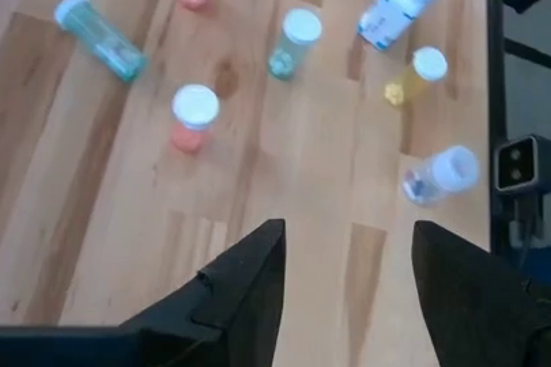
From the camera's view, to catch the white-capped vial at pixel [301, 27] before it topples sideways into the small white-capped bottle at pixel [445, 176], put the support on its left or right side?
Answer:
Right
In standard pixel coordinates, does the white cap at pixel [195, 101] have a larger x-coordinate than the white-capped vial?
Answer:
No
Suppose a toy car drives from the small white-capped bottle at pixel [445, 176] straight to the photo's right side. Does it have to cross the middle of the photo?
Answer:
No
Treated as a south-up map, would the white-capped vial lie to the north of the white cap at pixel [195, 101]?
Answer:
No
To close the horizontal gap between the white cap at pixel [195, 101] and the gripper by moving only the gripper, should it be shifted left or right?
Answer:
Left
